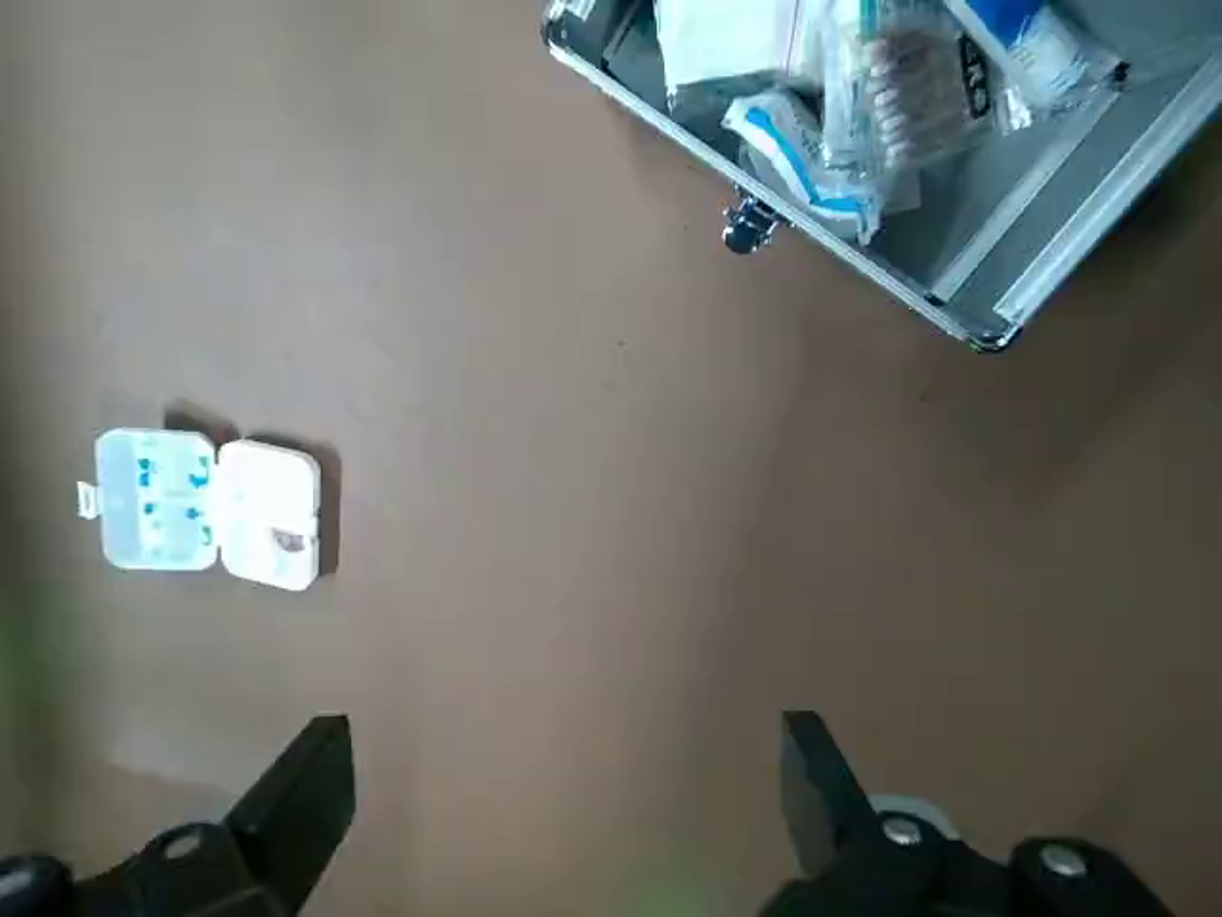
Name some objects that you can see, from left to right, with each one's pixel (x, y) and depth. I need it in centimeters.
1. small white plastic case: [163, 499], 54.7 cm
2. white gauze pack: [728, 48], 34.9 cm
3. blue and white packet: [776, 125], 34.2 cm
4. blue and white packet: [1035, 48], 36.0 cm

